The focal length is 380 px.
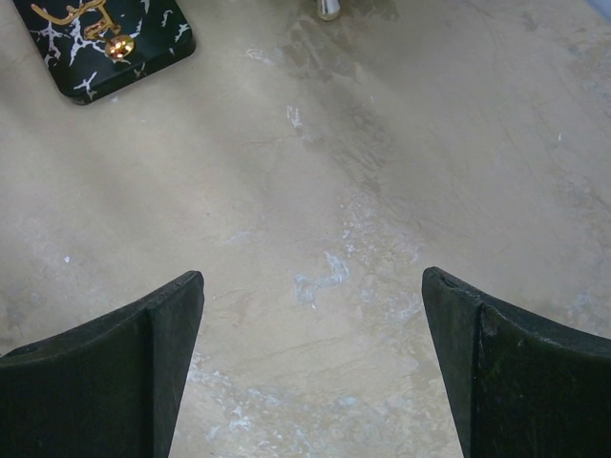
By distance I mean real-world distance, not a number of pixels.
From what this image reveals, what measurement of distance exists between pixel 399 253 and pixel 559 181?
0.632 ft

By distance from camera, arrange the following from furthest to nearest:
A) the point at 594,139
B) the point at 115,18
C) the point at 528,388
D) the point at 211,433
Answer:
the point at 594,139 > the point at 115,18 > the point at 211,433 > the point at 528,388

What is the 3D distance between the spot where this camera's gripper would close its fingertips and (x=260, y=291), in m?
0.220

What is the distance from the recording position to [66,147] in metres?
0.367

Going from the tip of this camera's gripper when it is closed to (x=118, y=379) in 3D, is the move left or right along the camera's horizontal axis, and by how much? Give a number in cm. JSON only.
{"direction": "left", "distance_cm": 4.4}

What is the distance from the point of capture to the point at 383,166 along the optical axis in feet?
1.258

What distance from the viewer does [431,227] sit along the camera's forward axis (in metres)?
0.378

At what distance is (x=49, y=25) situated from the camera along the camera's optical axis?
0.362 m

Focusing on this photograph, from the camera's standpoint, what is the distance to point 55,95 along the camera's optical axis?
0.373 meters

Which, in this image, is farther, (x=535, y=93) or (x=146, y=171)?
(x=535, y=93)

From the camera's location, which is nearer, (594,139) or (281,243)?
(281,243)

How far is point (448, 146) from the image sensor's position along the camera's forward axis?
1.282ft

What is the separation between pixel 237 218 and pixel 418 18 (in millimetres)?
295

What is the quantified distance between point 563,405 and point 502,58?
443 millimetres

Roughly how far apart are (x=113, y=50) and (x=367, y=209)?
0.967 feet

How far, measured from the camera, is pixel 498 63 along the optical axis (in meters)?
0.407

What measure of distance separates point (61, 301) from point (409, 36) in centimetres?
44.4

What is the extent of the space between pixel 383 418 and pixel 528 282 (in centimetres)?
19.8

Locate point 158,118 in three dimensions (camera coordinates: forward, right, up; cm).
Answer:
(37.6, -15.5, 11.6)

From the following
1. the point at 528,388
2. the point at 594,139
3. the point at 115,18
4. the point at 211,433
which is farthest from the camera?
the point at 594,139

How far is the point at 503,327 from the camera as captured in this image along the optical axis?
0.280 ft

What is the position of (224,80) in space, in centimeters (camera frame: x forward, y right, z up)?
(38.5, -9.0, 15.8)

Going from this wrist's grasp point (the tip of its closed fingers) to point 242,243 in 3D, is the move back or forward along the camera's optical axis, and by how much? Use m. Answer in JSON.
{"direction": "forward", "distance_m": 0.216}

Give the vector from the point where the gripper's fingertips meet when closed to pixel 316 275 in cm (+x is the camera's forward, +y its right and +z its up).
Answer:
(21.6, 0.6, -2.4)

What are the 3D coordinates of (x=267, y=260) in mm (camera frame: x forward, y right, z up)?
(364, -43, -26)

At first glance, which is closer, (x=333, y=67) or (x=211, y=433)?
(x=211, y=433)

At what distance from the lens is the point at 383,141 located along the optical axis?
1.270 ft
